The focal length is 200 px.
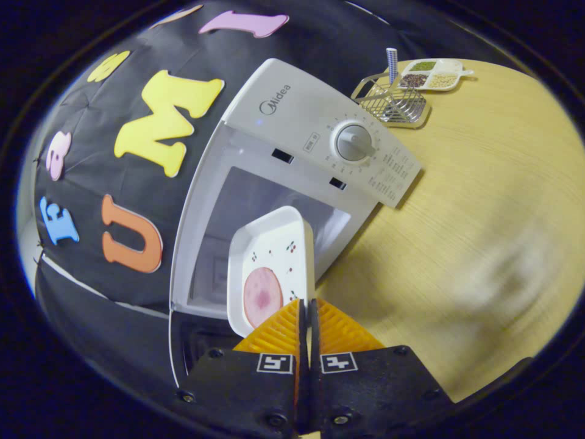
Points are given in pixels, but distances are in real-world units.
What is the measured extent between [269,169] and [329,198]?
0.086 m

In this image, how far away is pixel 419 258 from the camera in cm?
19.7

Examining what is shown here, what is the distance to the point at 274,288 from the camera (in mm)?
189

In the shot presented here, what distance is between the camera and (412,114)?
22.7cm

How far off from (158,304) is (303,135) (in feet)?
3.383

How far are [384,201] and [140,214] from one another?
0.701 meters

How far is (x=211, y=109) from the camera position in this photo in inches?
17.23

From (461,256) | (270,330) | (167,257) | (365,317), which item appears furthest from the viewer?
(167,257)

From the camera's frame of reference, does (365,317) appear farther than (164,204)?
No

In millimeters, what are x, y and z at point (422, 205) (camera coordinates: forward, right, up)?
(215, 170, 22)

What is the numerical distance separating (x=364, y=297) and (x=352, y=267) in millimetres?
58

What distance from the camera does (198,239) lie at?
0.714 feet

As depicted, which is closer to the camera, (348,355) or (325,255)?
(348,355)

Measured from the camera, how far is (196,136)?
18.46 inches

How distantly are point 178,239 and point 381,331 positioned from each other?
289mm

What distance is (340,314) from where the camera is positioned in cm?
10.9

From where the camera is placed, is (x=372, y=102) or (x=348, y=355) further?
(x=372, y=102)

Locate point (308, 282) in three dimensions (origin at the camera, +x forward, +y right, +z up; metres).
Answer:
(0.142, 0.012, -0.055)

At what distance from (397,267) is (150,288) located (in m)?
0.944

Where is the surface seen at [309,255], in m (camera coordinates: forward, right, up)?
(0.155, 0.014, -0.033)

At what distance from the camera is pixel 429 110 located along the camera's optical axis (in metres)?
0.222

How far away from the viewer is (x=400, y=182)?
0.705 feet

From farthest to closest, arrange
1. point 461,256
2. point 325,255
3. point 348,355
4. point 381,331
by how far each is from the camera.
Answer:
point 325,255 > point 381,331 > point 461,256 > point 348,355
